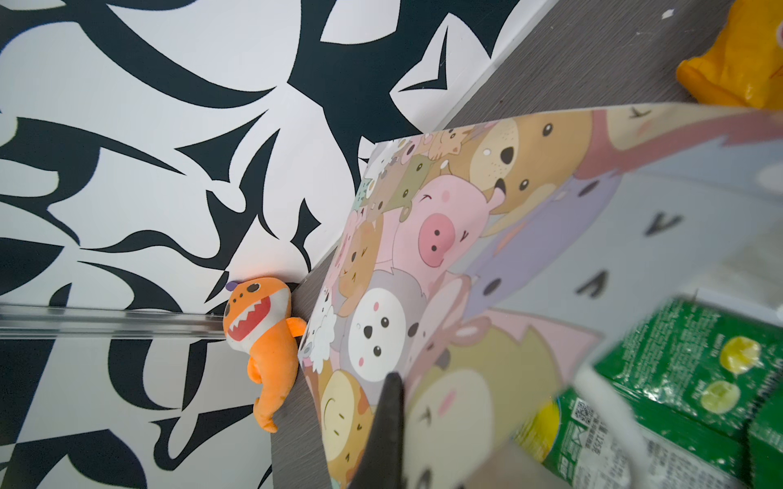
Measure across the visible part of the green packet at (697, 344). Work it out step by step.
True size ≈ 5.6 cm
Edge pixels: (672, 409), (712, 308)
Apparent size = √((712 - 672)² + (409 - 308)²) = 109 px
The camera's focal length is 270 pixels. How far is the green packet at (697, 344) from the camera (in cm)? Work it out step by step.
Distance from the camera = focal length · true size / apparent size = 270 · 5.6 / 109 = 13.9 cm
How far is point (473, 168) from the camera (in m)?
0.140
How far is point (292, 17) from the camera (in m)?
0.271
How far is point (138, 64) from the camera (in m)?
0.258
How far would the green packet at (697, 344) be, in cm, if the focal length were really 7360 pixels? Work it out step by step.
Distance from the camera = focal length · true size / apparent size = 7360 · 5.6 / 109 = 378.1 cm
